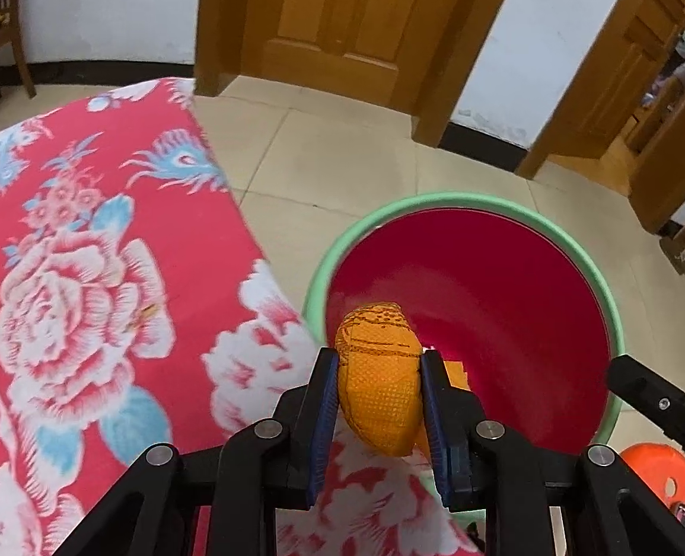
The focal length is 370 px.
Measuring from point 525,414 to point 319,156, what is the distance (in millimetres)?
1006

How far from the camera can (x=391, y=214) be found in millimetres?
273

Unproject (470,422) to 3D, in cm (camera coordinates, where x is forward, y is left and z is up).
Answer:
(8.0, -3.0, -3.6)

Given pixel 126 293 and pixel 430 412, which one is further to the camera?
pixel 126 293

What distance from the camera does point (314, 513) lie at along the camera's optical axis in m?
0.126

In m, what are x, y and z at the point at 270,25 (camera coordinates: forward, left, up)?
(1.172, 0.311, 0.978)

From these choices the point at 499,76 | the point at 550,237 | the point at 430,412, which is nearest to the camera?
the point at 430,412

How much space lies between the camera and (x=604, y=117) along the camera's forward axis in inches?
53.13

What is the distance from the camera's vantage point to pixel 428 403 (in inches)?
3.74

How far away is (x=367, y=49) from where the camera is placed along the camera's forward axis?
1223mm

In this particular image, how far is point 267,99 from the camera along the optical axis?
50.44 inches

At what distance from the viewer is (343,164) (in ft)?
3.733

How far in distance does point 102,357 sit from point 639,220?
2.147 meters

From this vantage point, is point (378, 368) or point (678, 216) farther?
point (678, 216)

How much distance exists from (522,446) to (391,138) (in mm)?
1341

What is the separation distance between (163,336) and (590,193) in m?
1.859

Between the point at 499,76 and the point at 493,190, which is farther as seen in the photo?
the point at 493,190

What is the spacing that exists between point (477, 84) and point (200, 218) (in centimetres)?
120.3

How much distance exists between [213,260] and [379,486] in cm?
13.7

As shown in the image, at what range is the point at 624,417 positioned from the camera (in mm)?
777

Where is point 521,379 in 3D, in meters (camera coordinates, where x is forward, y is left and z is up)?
(0.352, -0.191, -0.113)

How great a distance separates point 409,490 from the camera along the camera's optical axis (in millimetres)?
137

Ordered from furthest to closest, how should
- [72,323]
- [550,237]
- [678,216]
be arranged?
[678,216] → [550,237] → [72,323]
